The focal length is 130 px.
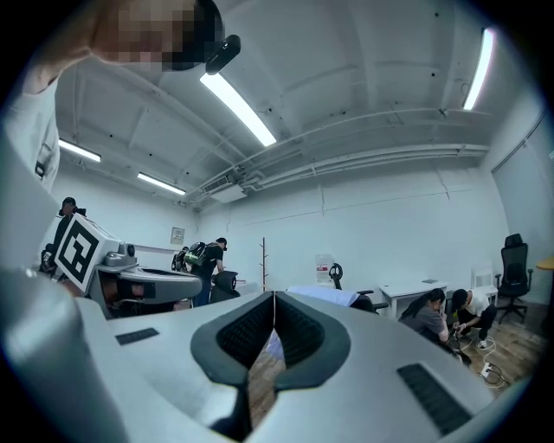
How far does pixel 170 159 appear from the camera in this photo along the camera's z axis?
2311 mm

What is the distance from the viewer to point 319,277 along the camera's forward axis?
1937 millimetres

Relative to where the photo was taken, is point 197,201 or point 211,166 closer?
point 211,166

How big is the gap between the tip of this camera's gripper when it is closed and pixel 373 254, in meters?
2.25

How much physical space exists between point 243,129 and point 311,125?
4.195 ft

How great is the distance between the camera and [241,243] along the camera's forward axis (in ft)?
9.91

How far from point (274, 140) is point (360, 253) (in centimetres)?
209.9

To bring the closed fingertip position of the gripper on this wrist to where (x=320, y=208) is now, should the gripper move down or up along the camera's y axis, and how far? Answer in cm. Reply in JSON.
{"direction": "up", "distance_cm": 33.5}

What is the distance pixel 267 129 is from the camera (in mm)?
1423

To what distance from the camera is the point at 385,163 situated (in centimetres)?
190.7

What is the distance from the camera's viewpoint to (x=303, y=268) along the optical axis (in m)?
2.21

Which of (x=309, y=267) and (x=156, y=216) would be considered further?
(x=156, y=216)

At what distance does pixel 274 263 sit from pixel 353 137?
2.95 meters

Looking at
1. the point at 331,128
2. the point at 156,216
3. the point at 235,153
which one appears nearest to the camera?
the point at 331,128

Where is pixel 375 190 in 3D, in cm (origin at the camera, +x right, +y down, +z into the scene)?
(168.2, -58.1, 192.8)

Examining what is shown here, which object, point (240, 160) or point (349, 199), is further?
point (240, 160)

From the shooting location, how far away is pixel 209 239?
3.69 meters

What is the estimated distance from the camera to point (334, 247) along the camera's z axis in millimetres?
2067

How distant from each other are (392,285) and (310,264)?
1.34 meters

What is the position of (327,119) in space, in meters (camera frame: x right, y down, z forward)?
(0.930, -1.968, 1.989)

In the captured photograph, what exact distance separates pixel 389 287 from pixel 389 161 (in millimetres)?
1913

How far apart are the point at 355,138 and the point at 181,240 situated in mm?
5321

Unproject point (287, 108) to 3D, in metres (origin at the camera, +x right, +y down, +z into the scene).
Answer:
(0.157, -1.906, 1.734)

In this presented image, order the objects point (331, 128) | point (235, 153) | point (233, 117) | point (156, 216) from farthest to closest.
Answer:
point (156, 216)
point (235, 153)
point (331, 128)
point (233, 117)

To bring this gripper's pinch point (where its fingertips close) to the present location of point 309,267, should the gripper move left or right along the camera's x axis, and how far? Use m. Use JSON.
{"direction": "right", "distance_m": 0.548}

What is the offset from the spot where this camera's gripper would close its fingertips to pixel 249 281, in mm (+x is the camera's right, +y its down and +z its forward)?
(-608, 1190, 2548)

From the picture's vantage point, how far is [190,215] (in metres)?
3.99
